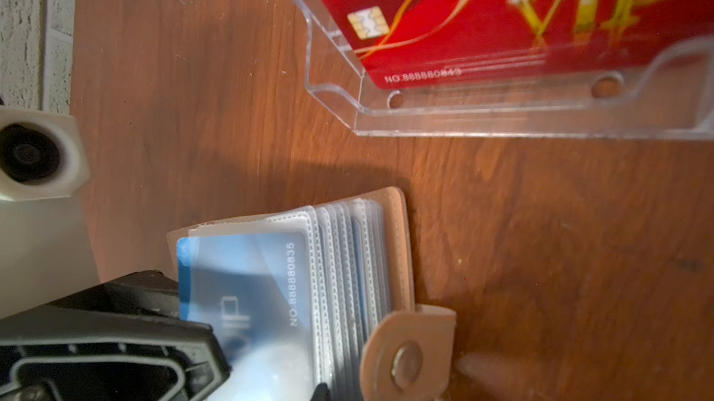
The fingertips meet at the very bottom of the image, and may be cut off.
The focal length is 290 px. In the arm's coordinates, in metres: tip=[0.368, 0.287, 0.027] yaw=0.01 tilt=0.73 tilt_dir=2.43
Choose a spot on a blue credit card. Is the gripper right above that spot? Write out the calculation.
Blue credit card: pixel (245, 291)
Going straight down, the gripper lands at: (359, 400)
Error right in the image ≈ -0.044 m
Error up in the image ≈ 0.031 m
Image right, in the arm's axes = (cos(yaw), sin(yaw)) = (cos(0.01), sin(0.01)) = (1.000, 0.010)
Image up, in the arm's axes = (-sin(yaw), cos(yaw)) = (-0.010, 1.000)
Move = error right * image right + error up * image up = -0.044 * (1.000, 0.010) + 0.031 * (-0.010, 1.000) = (-0.044, 0.031) m
Target = tip + move = (0.368, 0.287) + (-0.044, 0.031) = (0.324, 0.318) m
Length of the move = sqrt((-0.044)^2 + 0.031^2) = 0.054 m
Lined up (within 0.02 m)? 0.054 >= 0.02, so no
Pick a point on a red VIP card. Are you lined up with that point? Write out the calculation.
Red VIP card: pixel (423, 36)
Going straight down, the gripper lands at: (359, 400)
Error right in the image ≈ 0.022 m
Error up in the image ≈ 0.104 m
Image right, in the arm's axes = (cos(yaw), sin(yaw)) = (cos(0.01), sin(0.01)) = (1.000, 0.010)
Image up, in the arm's axes = (-sin(yaw), cos(yaw)) = (-0.010, 1.000)
Move = error right * image right + error up * image up = 0.022 * (1.000, 0.010) + 0.104 * (-0.010, 1.000) = (0.021, 0.104) m
Target = tip + move = (0.368, 0.287) + (0.021, 0.104) = (0.389, 0.391) m
Length of the move = sqrt(0.021^2 + 0.104^2) = 0.106 m
Lined up (within 0.02 m)? 0.106 >= 0.02, so no
